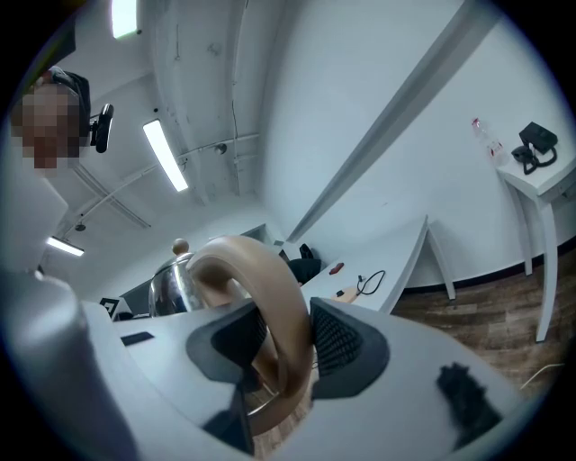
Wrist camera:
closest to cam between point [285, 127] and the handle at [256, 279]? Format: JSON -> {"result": "handle at [256, 279]"}
